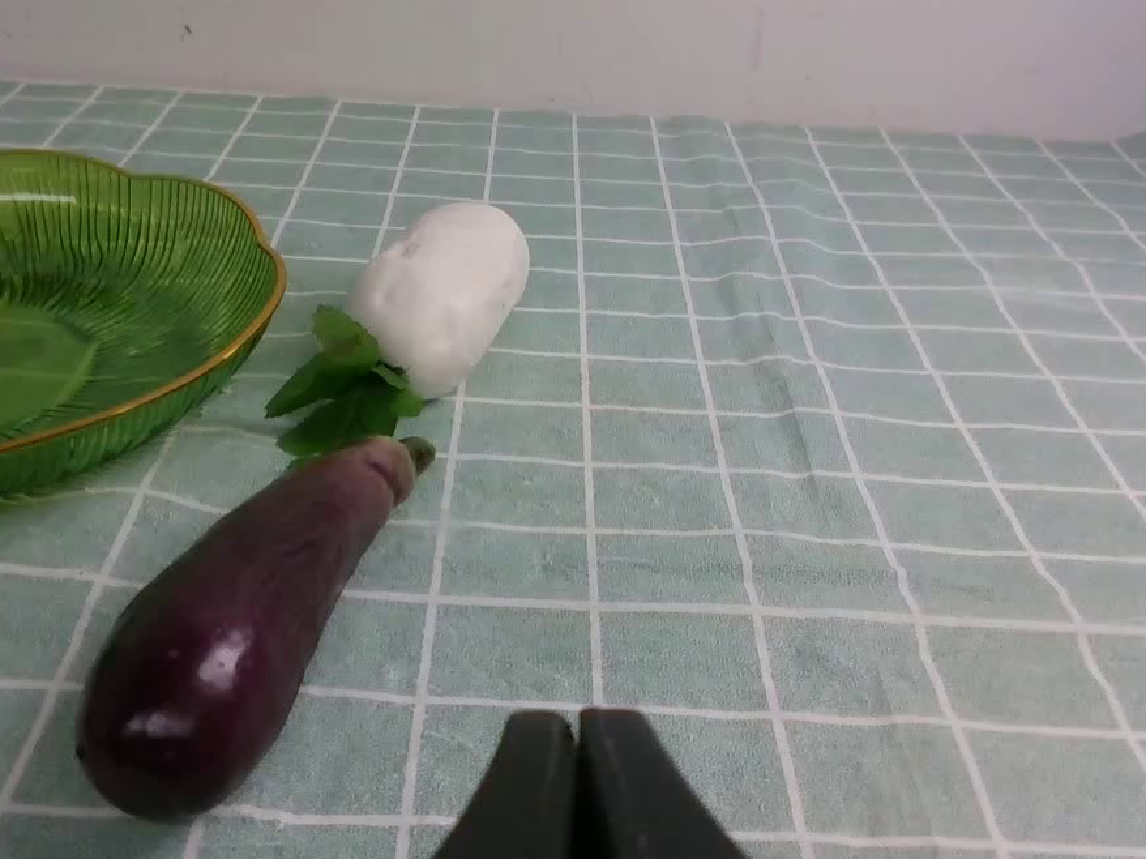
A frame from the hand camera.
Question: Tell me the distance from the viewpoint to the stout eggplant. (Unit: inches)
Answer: Looks like 10 in.

